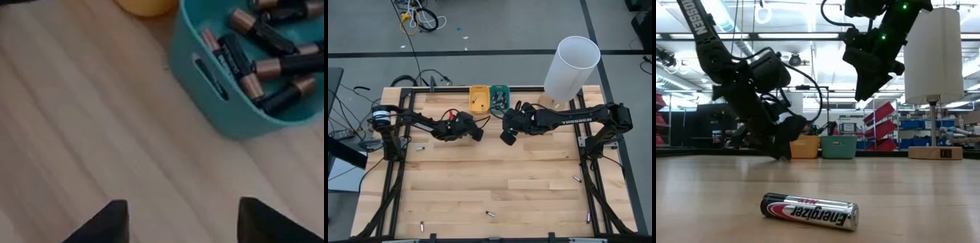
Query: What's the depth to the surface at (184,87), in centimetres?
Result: 27.3 cm
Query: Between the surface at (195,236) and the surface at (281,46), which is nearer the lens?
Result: The surface at (195,236)
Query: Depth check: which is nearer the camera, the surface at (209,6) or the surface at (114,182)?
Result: The surface at (114,182)
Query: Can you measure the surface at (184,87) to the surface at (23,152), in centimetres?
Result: 10.9 cm
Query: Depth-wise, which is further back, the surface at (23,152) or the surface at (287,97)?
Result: The surface at (287,97)
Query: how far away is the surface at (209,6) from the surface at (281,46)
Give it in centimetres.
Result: 5.6 cm
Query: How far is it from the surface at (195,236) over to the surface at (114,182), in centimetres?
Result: 5.8 cm
